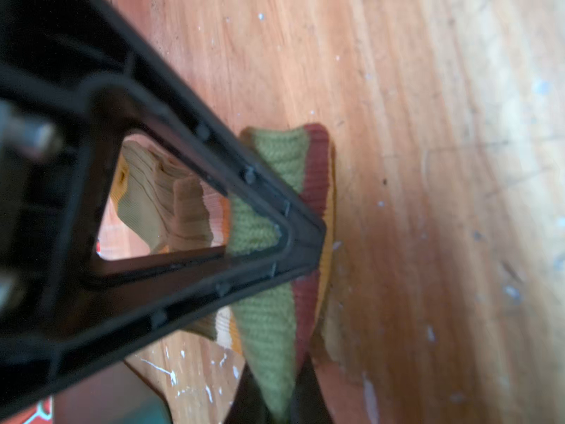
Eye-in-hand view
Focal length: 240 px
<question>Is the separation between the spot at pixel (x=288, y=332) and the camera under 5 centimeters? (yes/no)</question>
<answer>No.</answer>
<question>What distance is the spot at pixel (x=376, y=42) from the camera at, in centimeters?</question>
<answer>7.1 centimeters.</answer>
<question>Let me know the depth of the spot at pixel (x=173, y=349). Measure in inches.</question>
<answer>8.6 inches.</answer>
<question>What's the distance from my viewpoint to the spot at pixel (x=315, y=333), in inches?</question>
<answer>3.9 inches.</answer>
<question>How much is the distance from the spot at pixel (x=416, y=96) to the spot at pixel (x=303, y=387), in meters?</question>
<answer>0.080 meters.</answer>
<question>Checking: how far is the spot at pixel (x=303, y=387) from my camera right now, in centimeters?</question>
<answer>6.6 centimeters.</answer>
